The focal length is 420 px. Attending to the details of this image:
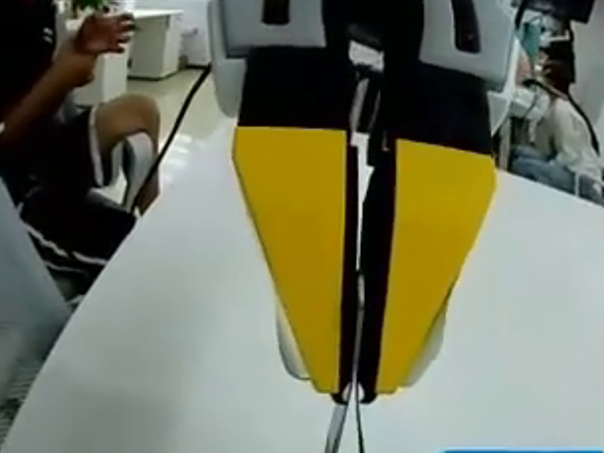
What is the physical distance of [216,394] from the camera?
0.24 meters

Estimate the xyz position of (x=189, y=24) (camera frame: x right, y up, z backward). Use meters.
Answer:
(-1.253, 2.207, -4.059)

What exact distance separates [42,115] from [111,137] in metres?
0.21

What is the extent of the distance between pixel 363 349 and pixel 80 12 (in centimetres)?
395.1

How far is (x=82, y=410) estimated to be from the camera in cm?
21.2

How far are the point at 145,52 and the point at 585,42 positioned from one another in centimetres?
438.1

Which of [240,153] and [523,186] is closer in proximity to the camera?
[240,153]

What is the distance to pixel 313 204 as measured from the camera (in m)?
0.07

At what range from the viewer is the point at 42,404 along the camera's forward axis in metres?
0.21

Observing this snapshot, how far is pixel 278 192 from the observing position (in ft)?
0.24

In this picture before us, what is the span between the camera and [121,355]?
0.26 metres

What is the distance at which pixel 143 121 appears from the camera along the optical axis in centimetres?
96.2

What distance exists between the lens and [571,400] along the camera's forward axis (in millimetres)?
270

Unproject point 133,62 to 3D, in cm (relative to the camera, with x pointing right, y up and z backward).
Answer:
(-168.1, 166.4, -370.6)

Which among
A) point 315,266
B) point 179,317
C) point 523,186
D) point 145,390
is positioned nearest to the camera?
point 315,266

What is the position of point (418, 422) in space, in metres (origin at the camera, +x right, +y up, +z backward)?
(0.075, -0.127, -0.243)

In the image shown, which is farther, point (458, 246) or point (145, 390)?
point (145, 390)

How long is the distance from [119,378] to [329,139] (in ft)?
0.76

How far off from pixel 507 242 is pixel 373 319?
0.49 metres

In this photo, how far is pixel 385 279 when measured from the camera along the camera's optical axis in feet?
0.24

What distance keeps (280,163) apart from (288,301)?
0.96 inches

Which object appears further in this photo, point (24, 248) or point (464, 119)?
point (24, 248)

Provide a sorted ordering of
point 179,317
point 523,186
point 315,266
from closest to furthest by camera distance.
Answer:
1. point 315,266
2. point 179,317
3. point 523,186
